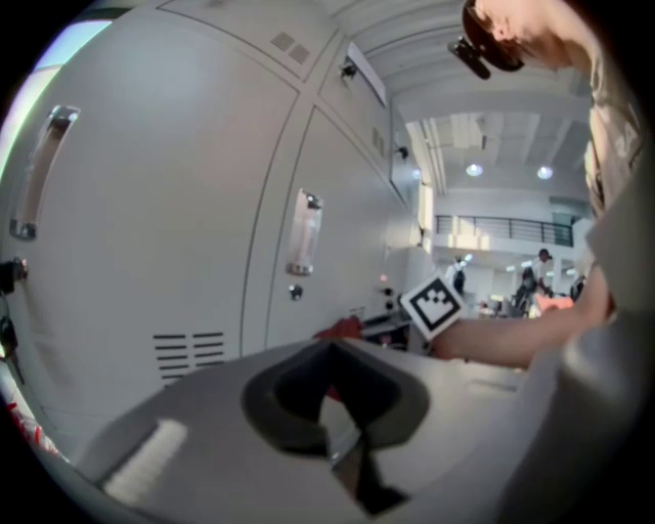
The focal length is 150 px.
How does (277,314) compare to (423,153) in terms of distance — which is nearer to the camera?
(277,314)

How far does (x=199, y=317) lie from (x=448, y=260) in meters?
7.03

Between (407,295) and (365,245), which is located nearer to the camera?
(407,295)

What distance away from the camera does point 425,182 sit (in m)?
5.07

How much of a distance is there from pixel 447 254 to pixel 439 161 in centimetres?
348.9

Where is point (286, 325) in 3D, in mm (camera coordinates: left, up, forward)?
(55, -82, 187)

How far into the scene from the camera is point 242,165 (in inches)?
4.96

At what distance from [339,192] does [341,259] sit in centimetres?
11.1

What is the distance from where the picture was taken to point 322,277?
230mm

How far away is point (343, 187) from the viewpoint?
0.25m

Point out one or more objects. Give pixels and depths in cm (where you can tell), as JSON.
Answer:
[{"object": "cloth", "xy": [339, 330], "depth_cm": 23.4}, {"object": "locker door", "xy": [154, 224]}]

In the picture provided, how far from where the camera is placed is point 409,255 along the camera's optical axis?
2.085 ft

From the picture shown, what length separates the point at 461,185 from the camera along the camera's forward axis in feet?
16.02

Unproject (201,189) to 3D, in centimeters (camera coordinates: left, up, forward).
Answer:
(11.0, 6.3, 10.3)

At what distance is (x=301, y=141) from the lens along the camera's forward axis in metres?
0.17

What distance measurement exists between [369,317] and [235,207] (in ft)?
1.22

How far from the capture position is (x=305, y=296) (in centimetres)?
20.8

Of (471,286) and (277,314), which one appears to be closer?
(277,314)
